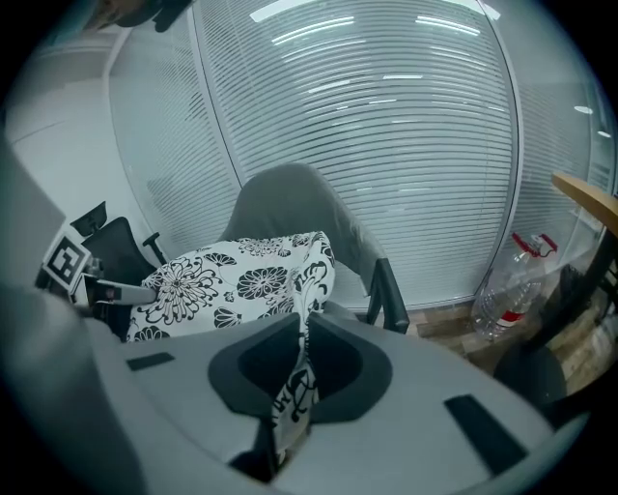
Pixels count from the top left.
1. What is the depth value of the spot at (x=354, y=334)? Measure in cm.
7.6 cm or so.
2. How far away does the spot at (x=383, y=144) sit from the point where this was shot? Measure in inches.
It's roughly 14.0 in from the lens.
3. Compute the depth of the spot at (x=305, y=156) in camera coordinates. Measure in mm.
428 mm from the camera.
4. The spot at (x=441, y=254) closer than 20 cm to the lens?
No
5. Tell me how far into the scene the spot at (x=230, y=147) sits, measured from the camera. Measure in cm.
Roughly 44.5 cm from the viewpoint.
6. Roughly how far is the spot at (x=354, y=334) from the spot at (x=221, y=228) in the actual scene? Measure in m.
Roughly 0.783 m.
